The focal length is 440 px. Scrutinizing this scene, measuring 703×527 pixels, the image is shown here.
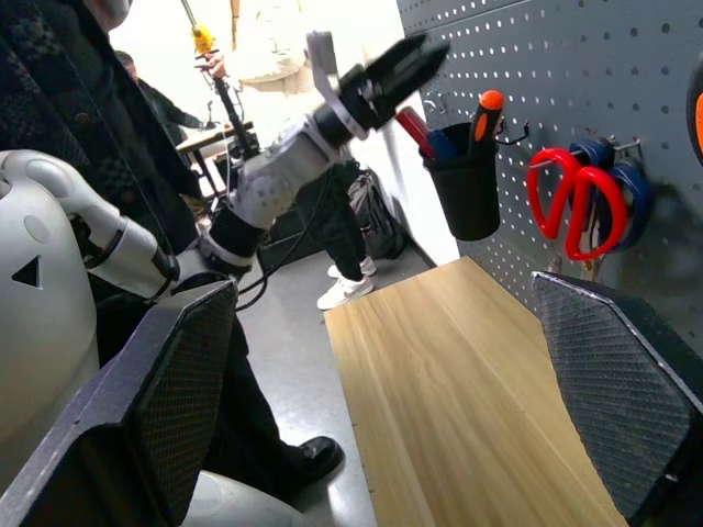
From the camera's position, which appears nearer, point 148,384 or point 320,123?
point 148,384

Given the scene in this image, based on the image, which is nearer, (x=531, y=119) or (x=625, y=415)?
(x=625, y=415)

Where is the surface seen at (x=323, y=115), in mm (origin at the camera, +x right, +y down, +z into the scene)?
(-22, -140, 413)

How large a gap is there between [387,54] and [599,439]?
0.373m

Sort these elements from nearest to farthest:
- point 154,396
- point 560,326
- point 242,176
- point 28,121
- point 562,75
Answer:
point 154,396
point 560,326
point 562,75
point 242,176
point 28,121

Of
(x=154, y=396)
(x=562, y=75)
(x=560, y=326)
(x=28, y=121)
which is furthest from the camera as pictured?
(x=28, y=121)

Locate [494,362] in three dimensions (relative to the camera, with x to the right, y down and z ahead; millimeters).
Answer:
(187, 128, 544)

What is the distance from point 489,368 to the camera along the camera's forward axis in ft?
1.763

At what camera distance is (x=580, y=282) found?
88mm

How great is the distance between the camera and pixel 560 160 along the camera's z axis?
1.023 feet

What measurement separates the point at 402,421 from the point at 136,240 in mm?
353

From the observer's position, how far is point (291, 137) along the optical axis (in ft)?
1.385

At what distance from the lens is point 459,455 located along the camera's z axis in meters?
0.445

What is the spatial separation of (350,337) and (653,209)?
1.496 ft

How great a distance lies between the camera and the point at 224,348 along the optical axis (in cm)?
9.2

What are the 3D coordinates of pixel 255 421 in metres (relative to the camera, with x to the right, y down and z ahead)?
(-0.221, 0.385, 1.038)

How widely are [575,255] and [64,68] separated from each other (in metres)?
0.710

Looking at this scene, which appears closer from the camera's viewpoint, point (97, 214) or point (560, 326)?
point (560, 326)

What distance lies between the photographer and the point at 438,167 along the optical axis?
445mm

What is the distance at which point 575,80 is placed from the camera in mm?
356

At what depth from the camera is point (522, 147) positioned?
18.57 inches

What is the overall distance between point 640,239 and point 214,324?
375mm

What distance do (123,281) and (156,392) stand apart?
0.418 m
